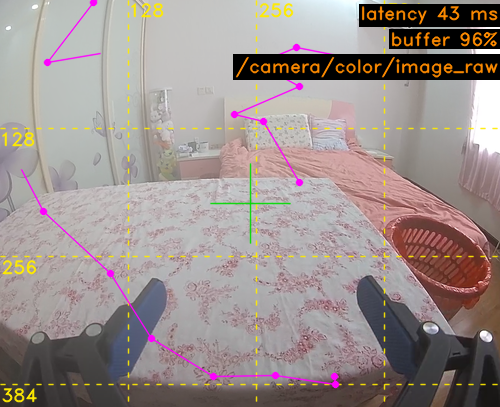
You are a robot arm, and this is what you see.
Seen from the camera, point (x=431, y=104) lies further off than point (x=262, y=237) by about 175.4 cm.
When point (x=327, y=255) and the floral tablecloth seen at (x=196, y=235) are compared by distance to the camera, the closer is point (x=327, y=255).
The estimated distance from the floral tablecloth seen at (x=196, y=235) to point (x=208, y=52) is 235.9 cm.
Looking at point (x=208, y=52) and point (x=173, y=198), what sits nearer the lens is point (x=173, y=198).
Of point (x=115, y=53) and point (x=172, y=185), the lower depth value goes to point (x=172, y=185).
